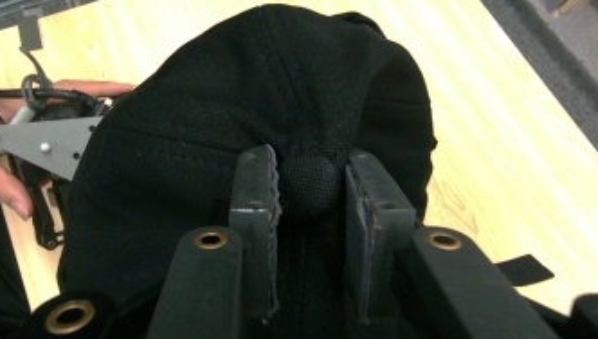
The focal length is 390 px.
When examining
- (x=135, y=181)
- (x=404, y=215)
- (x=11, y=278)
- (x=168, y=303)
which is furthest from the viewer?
(x=11, y=278)

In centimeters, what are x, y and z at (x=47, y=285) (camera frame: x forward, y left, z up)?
(33.2, 22.2, -10.3)

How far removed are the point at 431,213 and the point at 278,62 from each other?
0.330m

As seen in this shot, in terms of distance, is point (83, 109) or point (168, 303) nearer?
point (168, 303)

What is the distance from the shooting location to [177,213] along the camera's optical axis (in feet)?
0.380

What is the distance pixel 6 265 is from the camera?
384 mm

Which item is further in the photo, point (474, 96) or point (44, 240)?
point (474, 96)

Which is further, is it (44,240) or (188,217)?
(44,240)

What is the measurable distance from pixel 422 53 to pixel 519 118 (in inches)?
5.27

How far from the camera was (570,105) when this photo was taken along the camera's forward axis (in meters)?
1.253

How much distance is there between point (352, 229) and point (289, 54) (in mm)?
64

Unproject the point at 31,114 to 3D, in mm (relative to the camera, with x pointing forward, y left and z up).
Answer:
(261, 189, 39)

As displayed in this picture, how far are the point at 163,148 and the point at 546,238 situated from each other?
437 mm

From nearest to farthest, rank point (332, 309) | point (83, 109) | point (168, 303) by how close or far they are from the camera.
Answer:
point (168, 303) → point (332, 309) → point (83, 109)

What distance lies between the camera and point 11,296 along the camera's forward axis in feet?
1.241

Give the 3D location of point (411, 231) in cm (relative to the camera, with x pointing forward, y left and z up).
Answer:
(7.9, -2.2, -1.2)

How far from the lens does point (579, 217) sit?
0.441 m

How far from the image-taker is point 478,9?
1.673 ft

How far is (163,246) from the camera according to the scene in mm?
116

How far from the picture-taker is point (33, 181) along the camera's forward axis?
0.275m

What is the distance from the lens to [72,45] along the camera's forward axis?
1.325 feet

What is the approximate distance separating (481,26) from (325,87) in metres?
0.472
